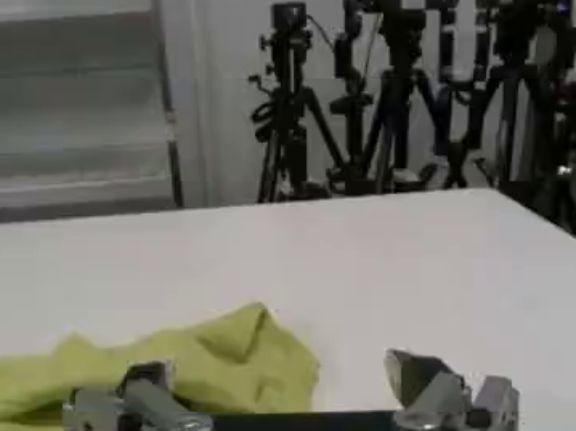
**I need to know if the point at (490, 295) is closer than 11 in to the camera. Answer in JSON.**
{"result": false}

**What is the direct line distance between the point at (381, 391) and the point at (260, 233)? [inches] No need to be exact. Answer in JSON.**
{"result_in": 12}

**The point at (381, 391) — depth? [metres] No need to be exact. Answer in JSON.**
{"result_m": 0.33}

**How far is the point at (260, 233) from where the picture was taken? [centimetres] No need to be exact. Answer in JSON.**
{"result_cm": 61}

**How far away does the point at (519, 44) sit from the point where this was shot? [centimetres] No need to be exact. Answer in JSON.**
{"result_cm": 126}

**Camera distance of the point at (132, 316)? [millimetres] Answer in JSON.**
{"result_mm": 435}

